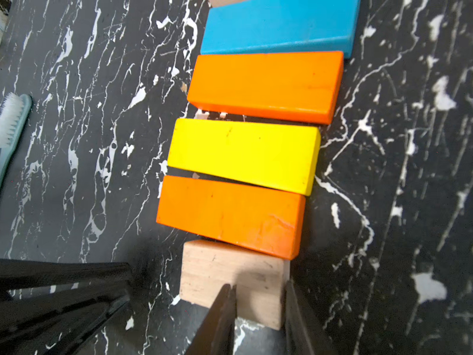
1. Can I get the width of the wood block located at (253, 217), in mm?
My estimate is 28 millimeters.
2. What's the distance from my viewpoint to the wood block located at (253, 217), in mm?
I'd estimate 96 millimeters.
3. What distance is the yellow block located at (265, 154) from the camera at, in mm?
That's 96 millimeters.
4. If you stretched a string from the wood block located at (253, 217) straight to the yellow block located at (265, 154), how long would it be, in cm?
~2.9 centimeters
